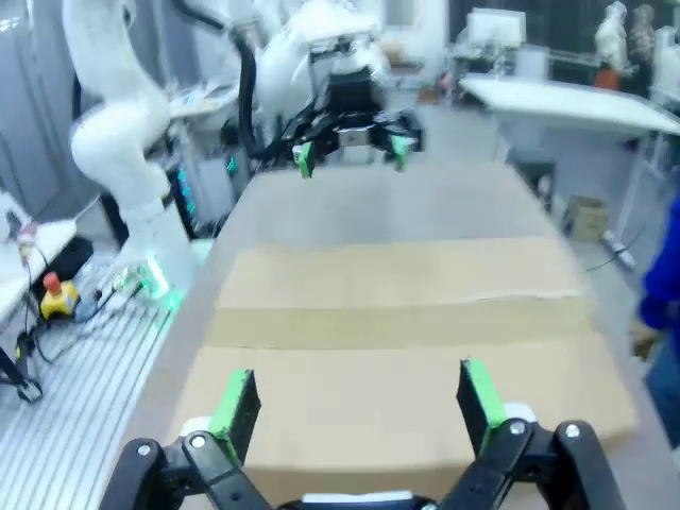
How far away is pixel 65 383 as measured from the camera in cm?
56.2

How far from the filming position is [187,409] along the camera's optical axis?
24.1 centimetres

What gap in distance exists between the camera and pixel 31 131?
2210mm

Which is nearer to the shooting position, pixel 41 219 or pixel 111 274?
pixel 111 274

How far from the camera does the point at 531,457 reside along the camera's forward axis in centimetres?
8.6

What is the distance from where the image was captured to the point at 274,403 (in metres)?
0.253

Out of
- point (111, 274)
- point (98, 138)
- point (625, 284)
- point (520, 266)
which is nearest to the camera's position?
point (520, 266)

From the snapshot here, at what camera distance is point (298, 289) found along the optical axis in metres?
0.354

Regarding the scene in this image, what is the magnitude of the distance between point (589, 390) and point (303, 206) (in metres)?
0.575

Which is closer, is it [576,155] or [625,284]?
[625,284]

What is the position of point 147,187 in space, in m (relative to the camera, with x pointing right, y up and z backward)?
(-0.354, 0.138, -0.628)

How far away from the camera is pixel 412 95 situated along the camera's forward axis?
444.3cm

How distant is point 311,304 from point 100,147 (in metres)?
0.437

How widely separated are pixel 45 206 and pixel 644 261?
169.63 inches

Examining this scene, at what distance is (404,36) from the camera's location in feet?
14.309

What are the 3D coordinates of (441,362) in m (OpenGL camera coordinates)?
(0.074, -0.074, -0.273)

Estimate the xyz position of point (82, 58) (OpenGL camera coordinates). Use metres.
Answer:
(-0.456, 0.360, -0.496)

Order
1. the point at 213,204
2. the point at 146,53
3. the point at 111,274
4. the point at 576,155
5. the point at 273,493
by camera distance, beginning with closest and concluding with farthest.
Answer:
the point at 273,493 < the point at 111,274 < the point at 213,204 < the point at 576,155 < the point at 146,53

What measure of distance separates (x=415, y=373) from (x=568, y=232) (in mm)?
2106

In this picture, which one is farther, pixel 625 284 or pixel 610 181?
pixel 610 181

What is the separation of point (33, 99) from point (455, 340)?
3.444 m

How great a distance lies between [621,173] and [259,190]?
3.172 m

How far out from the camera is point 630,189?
174.6 centimetres
